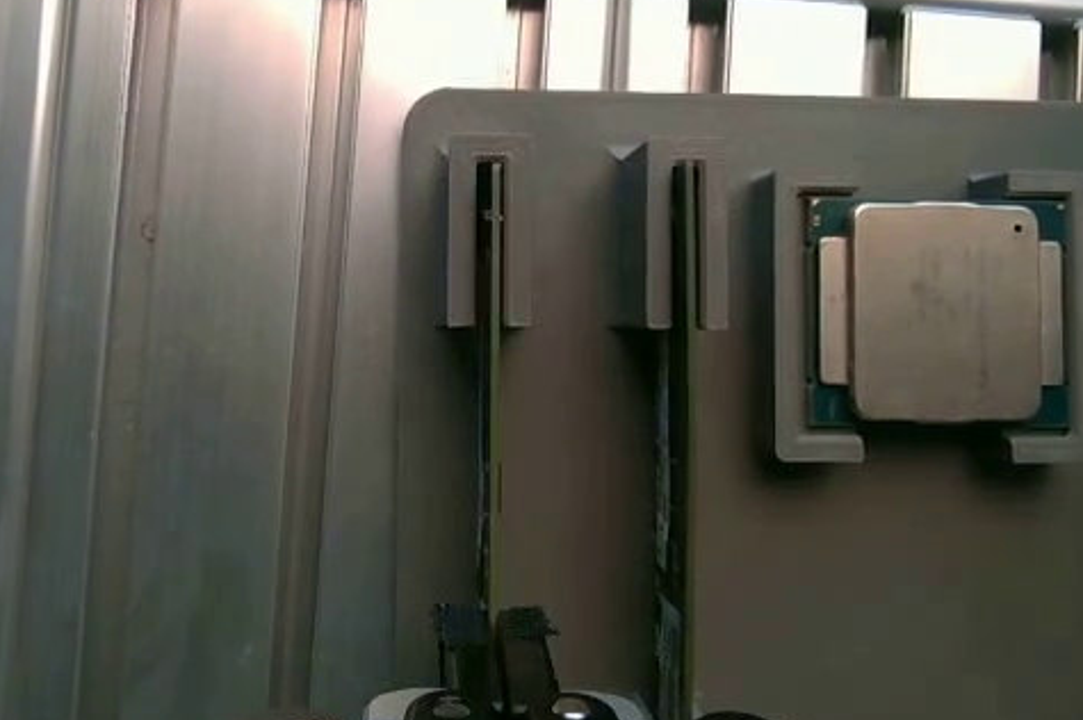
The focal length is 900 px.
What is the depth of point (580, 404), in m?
0.185
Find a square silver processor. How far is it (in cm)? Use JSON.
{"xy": [945, 274], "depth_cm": 17.3}
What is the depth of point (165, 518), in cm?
18.9
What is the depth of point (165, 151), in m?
0.192
